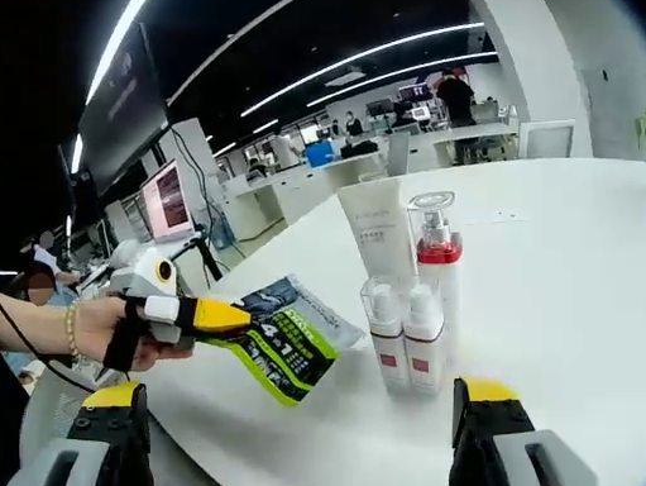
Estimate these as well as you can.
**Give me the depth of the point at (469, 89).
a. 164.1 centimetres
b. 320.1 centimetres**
b

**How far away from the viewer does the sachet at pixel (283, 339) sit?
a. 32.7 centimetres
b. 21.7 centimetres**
b

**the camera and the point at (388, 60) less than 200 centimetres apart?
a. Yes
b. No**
b

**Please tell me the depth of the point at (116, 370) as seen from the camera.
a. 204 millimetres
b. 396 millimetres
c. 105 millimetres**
a

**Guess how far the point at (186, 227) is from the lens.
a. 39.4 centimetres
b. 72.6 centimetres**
b

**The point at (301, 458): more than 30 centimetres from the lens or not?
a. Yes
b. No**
b

